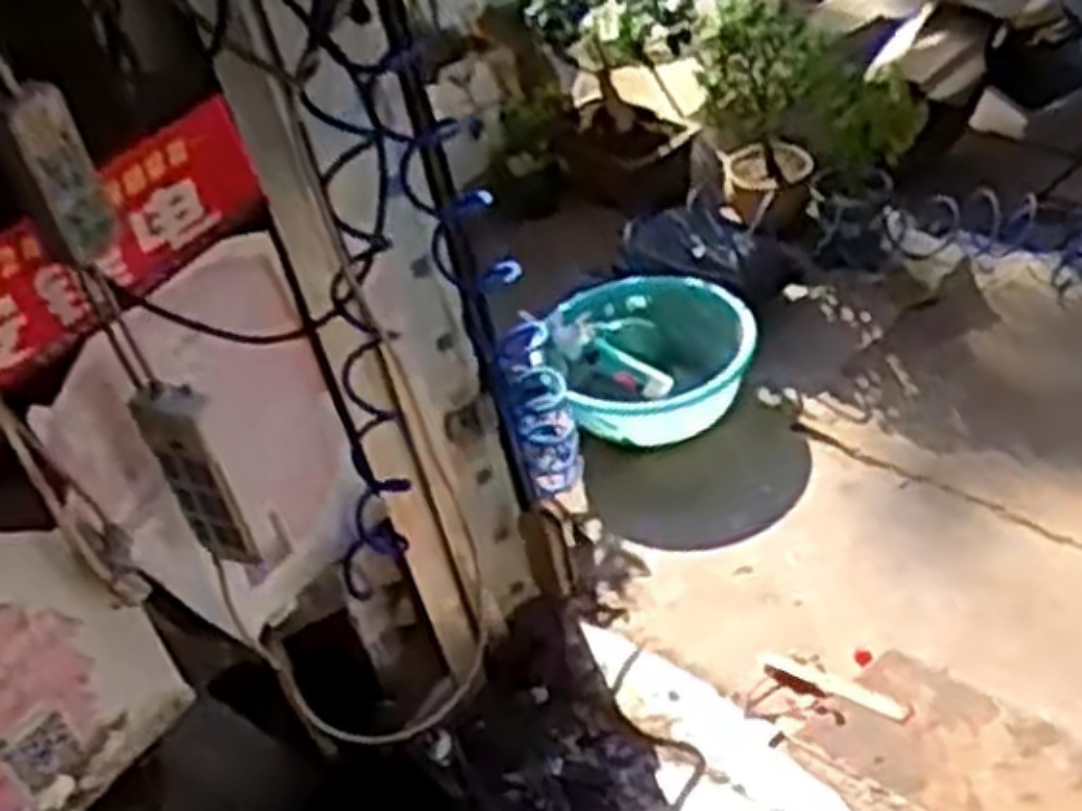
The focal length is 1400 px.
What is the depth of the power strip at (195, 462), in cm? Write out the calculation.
Endpoints: (157, 382), (241, 564)
Physical size ≈ 18.0 cm
Size in pixels = √((241 − 157)² + (564 − 382)²) = 200 px
Distance from the camera = focal length × physical size / size in pixels = 1400 × 18.0 / 200 = 126.0 cm
